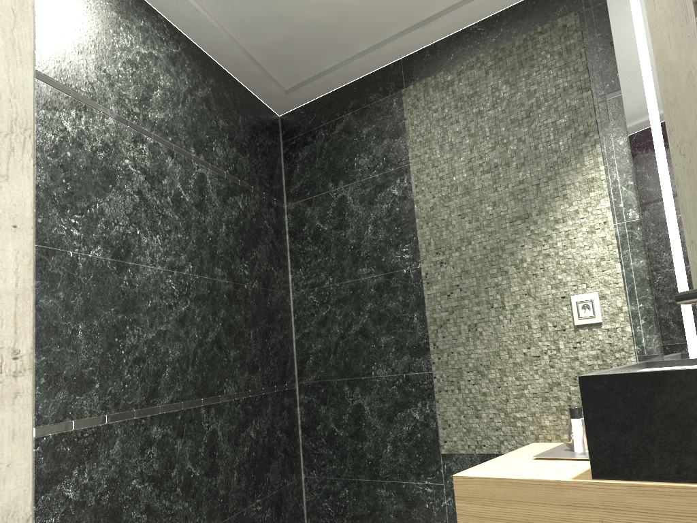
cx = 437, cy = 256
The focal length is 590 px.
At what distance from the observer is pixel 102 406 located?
79.8 inches

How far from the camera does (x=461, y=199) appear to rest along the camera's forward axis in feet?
9.84

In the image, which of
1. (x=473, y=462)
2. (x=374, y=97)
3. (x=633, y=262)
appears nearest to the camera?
(x=633, y=262)

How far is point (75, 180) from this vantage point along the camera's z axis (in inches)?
80.2

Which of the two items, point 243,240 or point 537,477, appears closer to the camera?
point 537,477

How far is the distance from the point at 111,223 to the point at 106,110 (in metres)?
0.43

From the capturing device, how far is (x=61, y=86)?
6.65 ft

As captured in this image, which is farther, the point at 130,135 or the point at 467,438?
the point at 467,438

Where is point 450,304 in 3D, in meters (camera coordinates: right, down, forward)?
(0.06, 0.24, 3.00)

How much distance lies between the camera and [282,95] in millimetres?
3614

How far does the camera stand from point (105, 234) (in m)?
2.15

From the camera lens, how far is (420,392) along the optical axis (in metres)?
3.07

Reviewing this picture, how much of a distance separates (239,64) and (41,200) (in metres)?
1.58

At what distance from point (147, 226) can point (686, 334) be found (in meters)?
2.17

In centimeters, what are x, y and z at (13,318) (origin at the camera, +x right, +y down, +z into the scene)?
(-34, 5, 48)

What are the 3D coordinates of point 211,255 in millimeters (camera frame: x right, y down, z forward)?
(-1082, -10, 2844)

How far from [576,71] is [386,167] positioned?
116 centimetres

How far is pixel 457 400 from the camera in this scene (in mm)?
2932

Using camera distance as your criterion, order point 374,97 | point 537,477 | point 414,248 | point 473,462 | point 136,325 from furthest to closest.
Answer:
point 374,97 > point 414,248 > point 473,462 > point 136,325 > point 537,477

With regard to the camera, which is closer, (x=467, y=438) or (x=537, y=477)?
(x=537, y=477)

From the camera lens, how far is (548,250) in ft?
8.84

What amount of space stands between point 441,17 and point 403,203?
3.16 ft

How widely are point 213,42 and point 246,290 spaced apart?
1.26m
